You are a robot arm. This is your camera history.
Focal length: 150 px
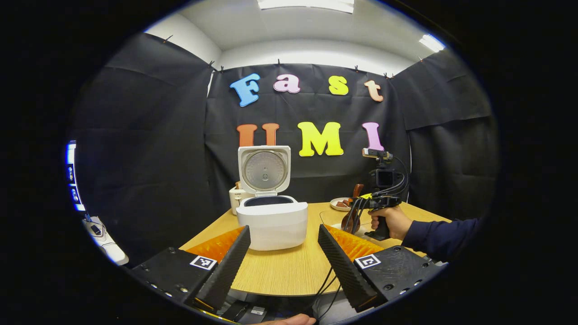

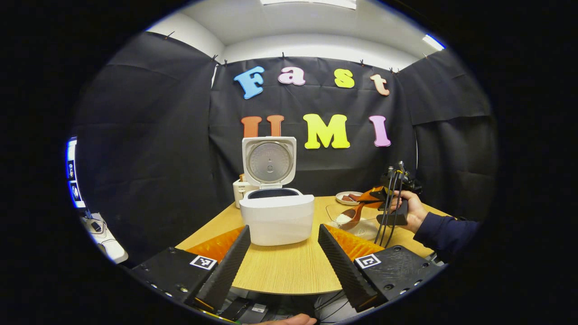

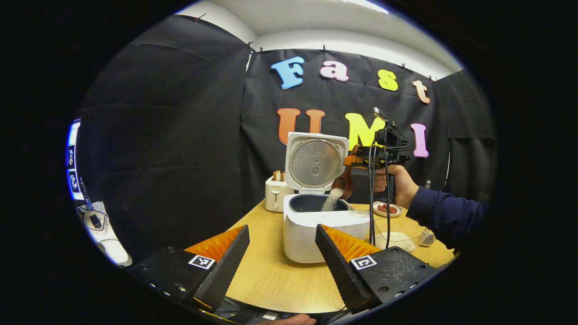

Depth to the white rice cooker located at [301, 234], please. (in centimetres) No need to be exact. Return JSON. {"value_cm": 27}
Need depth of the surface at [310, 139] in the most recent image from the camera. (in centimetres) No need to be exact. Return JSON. {"value_cm": 46}
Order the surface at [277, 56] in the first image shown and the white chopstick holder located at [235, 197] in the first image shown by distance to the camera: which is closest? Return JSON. {"value": "white chopstick holder located at [235, 197] in the first image shown"}
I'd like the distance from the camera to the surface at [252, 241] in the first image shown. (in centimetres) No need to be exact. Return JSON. {"value_cm": 36}
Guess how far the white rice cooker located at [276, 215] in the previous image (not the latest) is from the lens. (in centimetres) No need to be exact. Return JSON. {"value_cm": 35}
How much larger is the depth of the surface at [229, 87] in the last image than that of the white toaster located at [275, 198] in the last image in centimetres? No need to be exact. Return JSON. {"value_cm": 11}
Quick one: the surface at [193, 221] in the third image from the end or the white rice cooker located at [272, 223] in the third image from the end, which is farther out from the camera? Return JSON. {"value": "surface at [193, 221] in the third image from the end"}
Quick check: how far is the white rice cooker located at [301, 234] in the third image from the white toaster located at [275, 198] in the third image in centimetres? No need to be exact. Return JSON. {"value_cm": 36}
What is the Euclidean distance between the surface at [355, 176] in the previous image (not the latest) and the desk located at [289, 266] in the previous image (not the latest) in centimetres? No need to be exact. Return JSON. {"value_cm": 85}
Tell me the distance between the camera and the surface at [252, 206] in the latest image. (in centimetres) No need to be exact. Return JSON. {"value_cm": 96}
